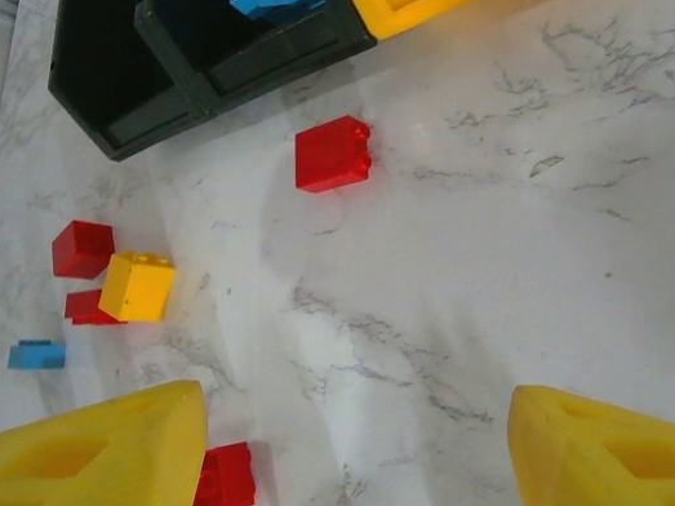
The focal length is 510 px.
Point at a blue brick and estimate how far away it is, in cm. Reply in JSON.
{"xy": [36, 351], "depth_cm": 41.4}
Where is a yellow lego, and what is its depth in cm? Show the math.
Position in the image: (136, 285)
Opposite edges: (128, 321), (145, 253)
Span in pixels = sqrt((145 - 128)**2 + (321 - 253)**2) = 70 px
Physical span ~ 4.6 cm
Distance = focal length * physical span / span in pixels = 510 * 4.6 / 70 = 33.5 cm
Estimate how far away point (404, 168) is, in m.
0.252
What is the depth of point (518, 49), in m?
0.226
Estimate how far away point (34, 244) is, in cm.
51.4
